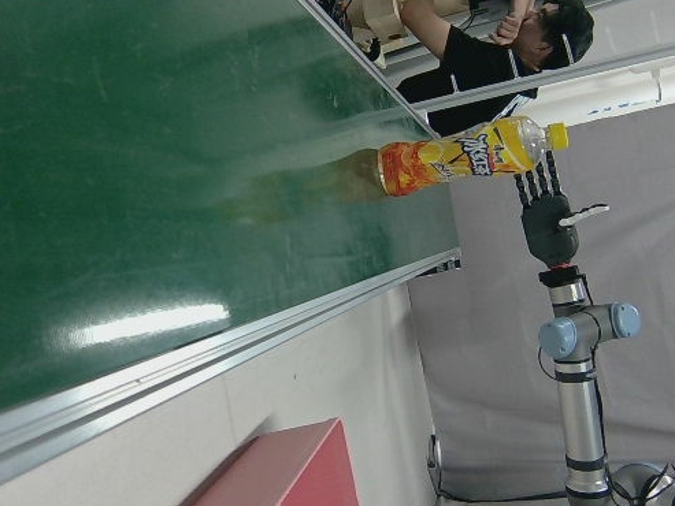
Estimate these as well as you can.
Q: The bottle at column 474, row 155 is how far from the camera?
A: 0.8 metres
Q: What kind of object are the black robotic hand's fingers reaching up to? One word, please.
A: Bottle
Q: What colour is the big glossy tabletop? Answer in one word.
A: Green
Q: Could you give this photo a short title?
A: Robot hand reaching for a drink
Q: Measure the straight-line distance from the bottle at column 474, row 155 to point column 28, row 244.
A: 0.6 metres
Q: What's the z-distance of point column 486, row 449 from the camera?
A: 1.7 metres
